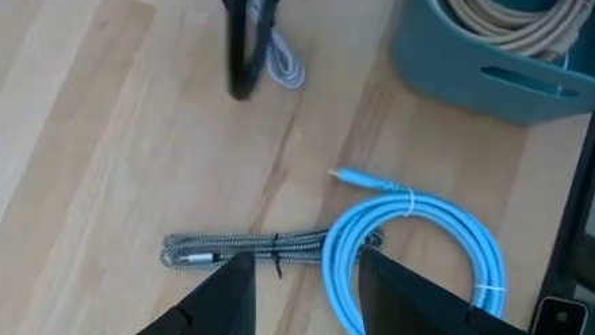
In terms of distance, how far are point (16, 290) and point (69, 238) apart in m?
0.06

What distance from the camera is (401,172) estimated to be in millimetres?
363

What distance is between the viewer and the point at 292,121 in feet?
1.20

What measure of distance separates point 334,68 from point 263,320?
21.3 centimetres

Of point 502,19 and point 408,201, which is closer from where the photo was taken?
point 408,201

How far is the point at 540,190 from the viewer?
37.0cm

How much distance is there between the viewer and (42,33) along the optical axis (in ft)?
1.19

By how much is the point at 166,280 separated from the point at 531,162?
0.31m

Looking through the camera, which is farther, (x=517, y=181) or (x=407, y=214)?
(x=517, y=181)

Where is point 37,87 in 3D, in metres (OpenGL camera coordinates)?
(-0.217, 0.067, -0.352)

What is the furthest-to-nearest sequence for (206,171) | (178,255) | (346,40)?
(346,40), (206,171), (178,255)

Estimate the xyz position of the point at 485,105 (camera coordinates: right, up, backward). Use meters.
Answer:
(0.142, 0.047, -0.346)

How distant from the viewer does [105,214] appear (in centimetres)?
33.8

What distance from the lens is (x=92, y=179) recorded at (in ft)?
1.12

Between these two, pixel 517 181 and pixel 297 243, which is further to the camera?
pixel 517 181

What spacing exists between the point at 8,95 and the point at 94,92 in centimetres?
7.1

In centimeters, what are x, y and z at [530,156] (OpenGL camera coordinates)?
(19.1, 0.8, -37.5)

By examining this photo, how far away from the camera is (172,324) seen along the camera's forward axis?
0.216 feet

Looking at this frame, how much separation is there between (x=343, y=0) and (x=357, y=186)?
16.2 centimetres

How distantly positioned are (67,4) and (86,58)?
0.05 m

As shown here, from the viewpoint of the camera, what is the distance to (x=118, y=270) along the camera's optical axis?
0.33 meters

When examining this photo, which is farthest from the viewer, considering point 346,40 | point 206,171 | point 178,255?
point 346,40

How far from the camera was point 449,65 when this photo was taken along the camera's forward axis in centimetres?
30.4
